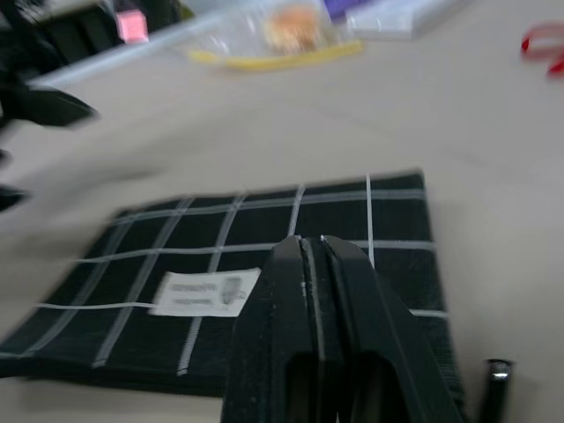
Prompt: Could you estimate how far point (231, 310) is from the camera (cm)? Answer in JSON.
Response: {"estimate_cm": 15.6}

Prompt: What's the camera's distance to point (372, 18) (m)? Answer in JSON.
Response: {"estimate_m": 0.453}

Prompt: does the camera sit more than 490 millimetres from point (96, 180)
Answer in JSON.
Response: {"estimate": false}

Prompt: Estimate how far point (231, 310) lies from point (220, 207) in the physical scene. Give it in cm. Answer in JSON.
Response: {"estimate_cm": 7.7}

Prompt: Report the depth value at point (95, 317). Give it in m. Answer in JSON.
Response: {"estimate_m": 0.175}

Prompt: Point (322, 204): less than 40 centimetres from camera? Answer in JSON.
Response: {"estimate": true}

